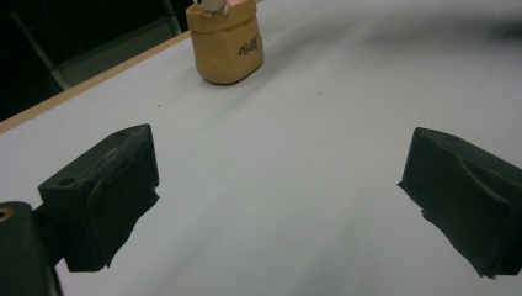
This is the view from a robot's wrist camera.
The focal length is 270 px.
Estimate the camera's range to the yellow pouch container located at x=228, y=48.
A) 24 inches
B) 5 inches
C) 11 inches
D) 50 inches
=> C) 11 inches
